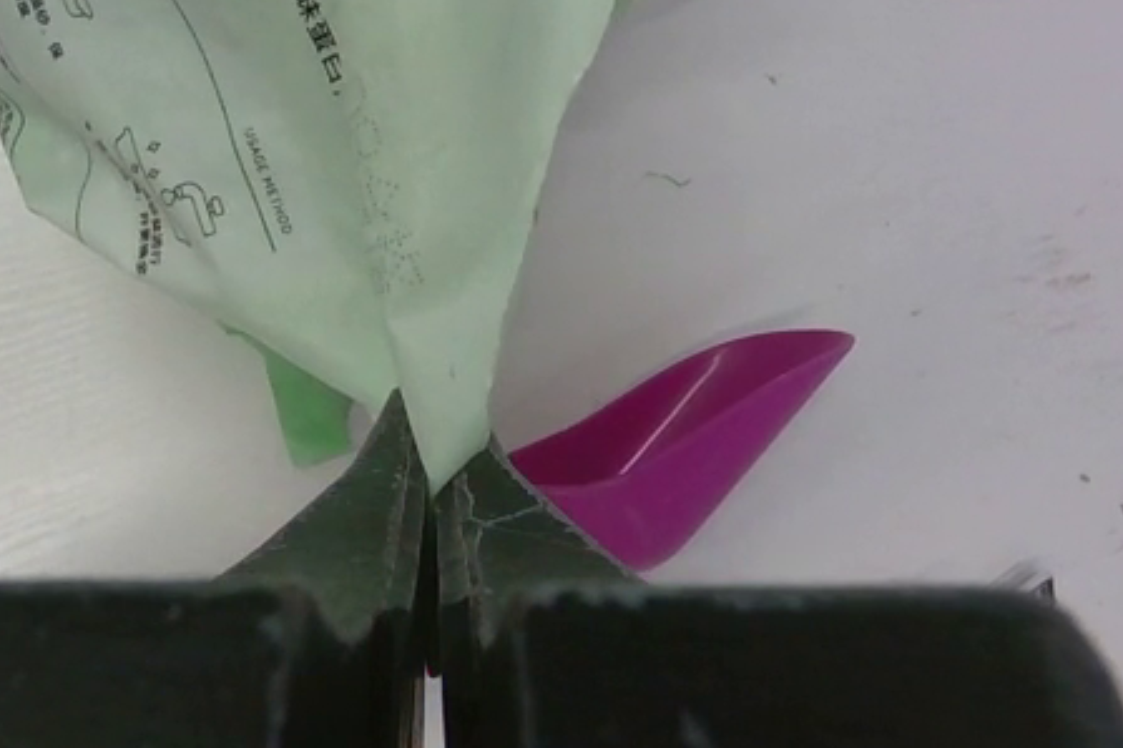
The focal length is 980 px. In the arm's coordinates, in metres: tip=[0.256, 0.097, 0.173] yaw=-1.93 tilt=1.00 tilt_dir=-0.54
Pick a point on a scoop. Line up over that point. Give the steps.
Scoop: pixel (651, 463)
Where the gripper would land: (297, 394)
Offset right in the image ≈ 0.092 m
Offset up in the image ≈ -0.020 m
Image right, in the arm's axes = (cos(yaw), sin(yaw)) = (cos(-1.93), sin(-1.93)) = (-0.352, -0.936)
Image up, in the arm's axes = (-sin(yaw), cos(yaw)) = (0.936, -0.352)
Move = offset right × image right + offset up × image up = 0.092 × (-0.352, -0.936) + (-0.020) × (0.936, -0.352) = (-0.051, -0.079) m
Target = tip + move = (0.256, 0.097) + (-0.051, -0.079) = (0.205, 0.018) m
Distance to move = √((-0.051)² + (-0.079)²) = 0.094 m
Lined up to begin with (within 0.02 m)? 0.094 ≥ 0.02, so no
